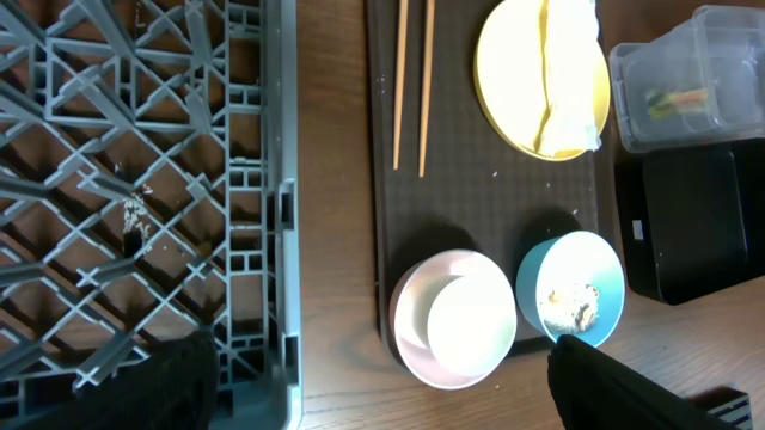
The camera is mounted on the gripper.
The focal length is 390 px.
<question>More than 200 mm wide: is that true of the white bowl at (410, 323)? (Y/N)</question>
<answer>N</answer>
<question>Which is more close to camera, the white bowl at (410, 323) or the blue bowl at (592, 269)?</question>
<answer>Going with the white bowl.</answer>
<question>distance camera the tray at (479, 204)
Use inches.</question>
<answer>I'd estimate 15.9 in.</answer>
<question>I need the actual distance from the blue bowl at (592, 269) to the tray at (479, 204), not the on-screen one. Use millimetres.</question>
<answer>About 152 mm apart.</answer>
